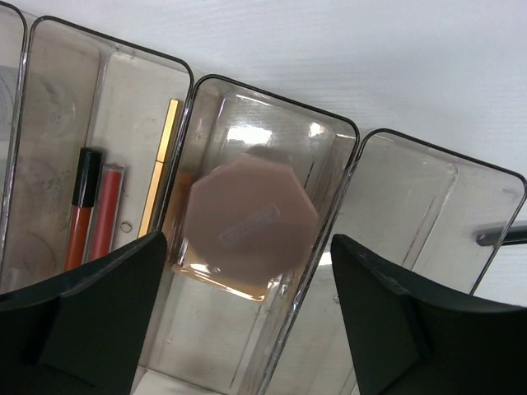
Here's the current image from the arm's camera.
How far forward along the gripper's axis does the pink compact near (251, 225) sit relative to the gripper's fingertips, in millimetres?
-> 17 mm.
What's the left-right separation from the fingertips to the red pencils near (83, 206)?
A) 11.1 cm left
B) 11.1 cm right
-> A)
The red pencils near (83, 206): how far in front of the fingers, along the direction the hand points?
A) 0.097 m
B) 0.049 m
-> B)
